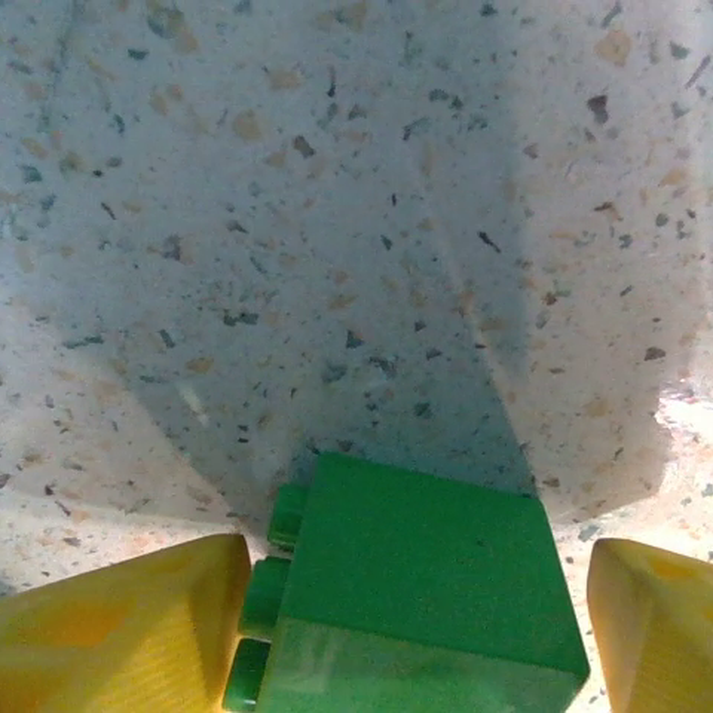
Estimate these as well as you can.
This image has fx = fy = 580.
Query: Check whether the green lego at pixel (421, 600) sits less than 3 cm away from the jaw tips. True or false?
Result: True.
